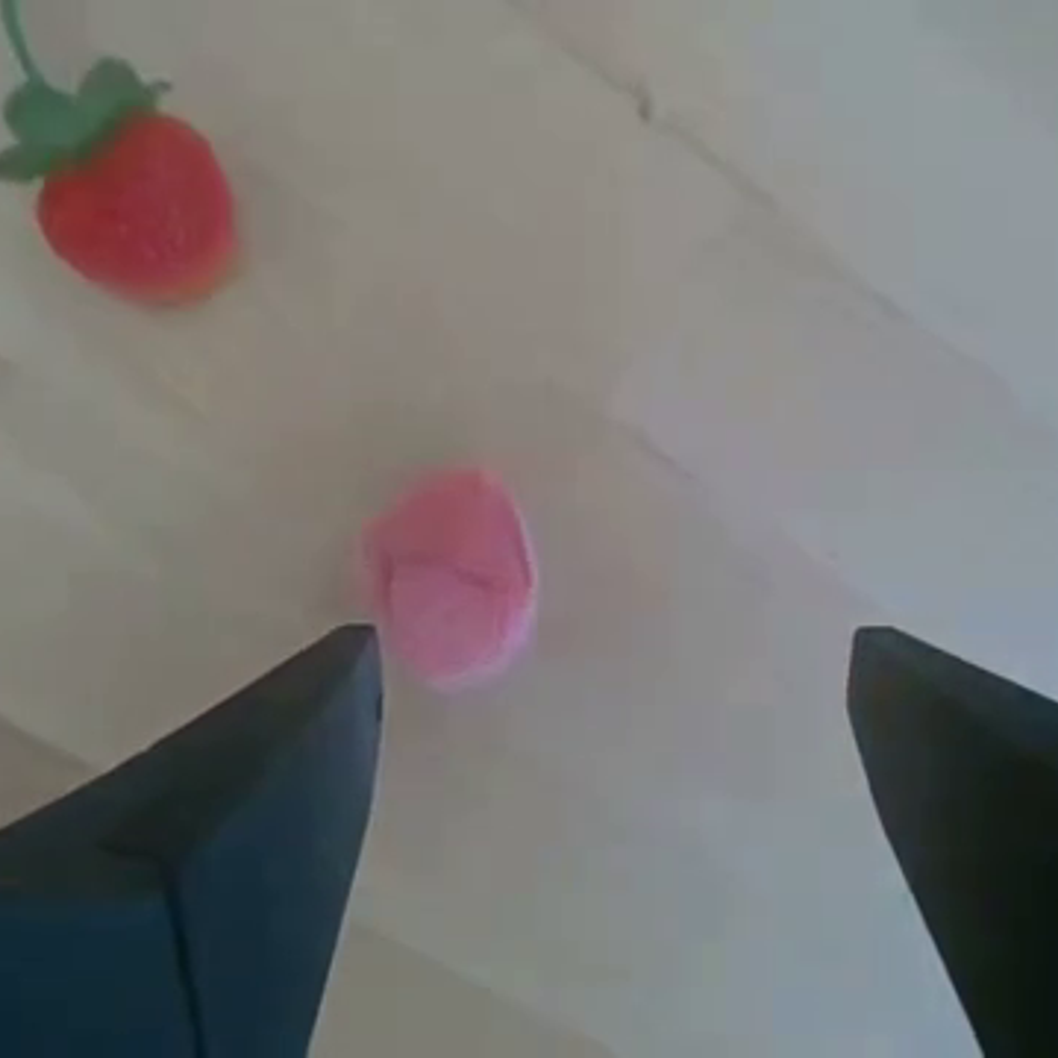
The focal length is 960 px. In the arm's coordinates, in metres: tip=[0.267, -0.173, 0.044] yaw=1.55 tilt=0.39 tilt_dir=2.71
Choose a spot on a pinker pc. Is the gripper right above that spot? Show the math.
Pinker pc: at (451, 574)
Spot straight below the gripper: (543, 637)
Gap right in the image ≈ -0.017 m
Gap up in the image ≈ 0.012 m
Image right, in the arm's axes = (cos(yaw), sin(yaw)) = (cos(1.55), sin(1.55)) = (0.021, 1.000)
Image up, in the arm's axes = (-sin(yaw), cos(yaw)) = (-1.000, 0.021)
Move = gap right · image right + gap up · image up = -0.017 · (0.021, 1.000) + 0.012 · (-1.000, 0.021) = (-0.012, -0.017) m
New position = tip + move = (0.267, -0.173) + (-0.012, -0.017) = (0.255, -0.190) m
Length of the move = √((-0.012)² + (-0.017)²) = 0.021 m
Lined up (within 0.02 m)? 0.021 ≥ 0.02, so no
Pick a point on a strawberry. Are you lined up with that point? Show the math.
Strawberry: at (139, 195)
Spot straight below the gripper: (543, 637)
Gap right in the image ≈ -0.063 m
Gap up in the image ≈ 0.069 m
Image right, in the arm's axes = (cos(yaw), sin(yaw)) = (cos(1.55), sin(1.55)) = (0.021, 1.000)
Image up, in the arm's axes = (-sin(yaw), cos(yaw)) = (-1.000, 0.021)
Move = gap right · image right + gap up · image up = -0.063 · (0.021, 1.000) + 0.069 · (-1.000, 0.021) = (-0.070, -0.062) m
New position = tip + move = (0.267, -0.173) + (-0.070, -0.062) = (0.197, -0.235) m
Length of the move = √((-0.070)² + (-0.062)²) = 0.094 m
Lined up (within 0.02 m)? 0.094 ≥ 0.02, so no
